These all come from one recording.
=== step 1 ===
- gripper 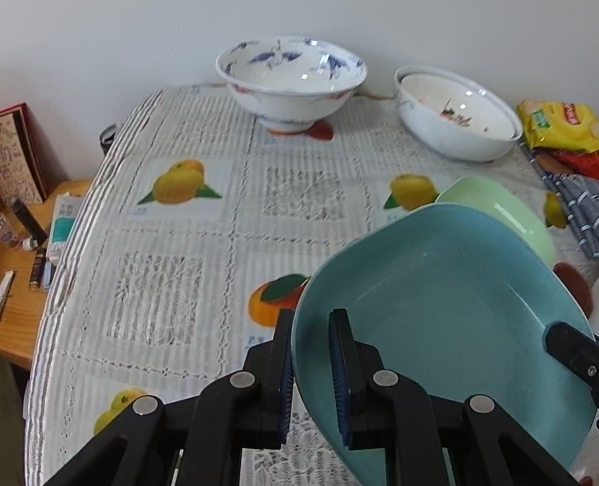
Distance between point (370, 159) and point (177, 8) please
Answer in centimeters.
35.8 cm
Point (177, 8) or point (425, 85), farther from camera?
point (425, 85)
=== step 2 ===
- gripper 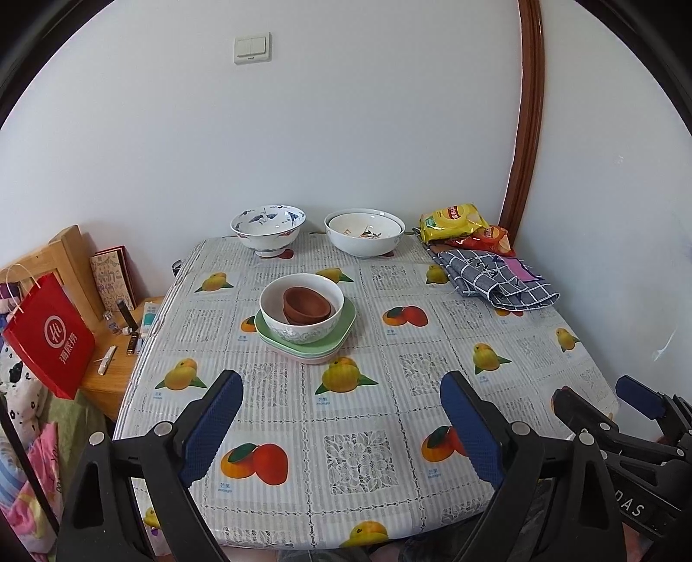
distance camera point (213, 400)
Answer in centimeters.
8.8 cm
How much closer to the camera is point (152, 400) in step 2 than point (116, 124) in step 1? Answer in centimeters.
11.8 cm
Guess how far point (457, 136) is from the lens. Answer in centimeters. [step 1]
31.8 cm
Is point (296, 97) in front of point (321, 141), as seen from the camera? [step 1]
yes
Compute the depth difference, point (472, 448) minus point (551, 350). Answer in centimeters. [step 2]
-32.4 cm
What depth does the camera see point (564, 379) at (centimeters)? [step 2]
34.6 cm
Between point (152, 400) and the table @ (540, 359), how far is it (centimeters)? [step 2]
65.5 cm
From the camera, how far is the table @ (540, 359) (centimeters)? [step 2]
38.5 cm
